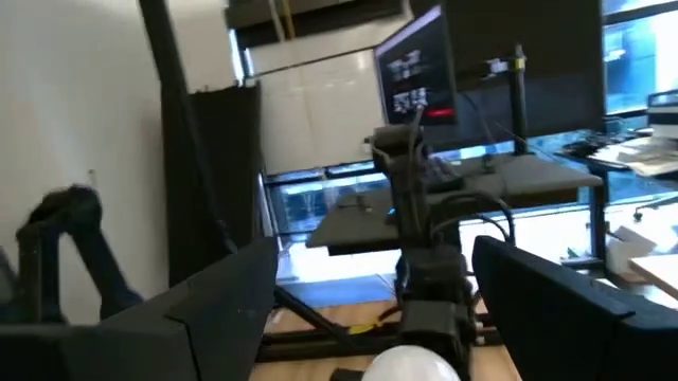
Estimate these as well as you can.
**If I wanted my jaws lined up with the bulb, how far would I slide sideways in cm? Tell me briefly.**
Something like 2.4 cm right.

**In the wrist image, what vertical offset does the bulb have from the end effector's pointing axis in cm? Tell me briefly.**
10.0 cm down in the tool frame.

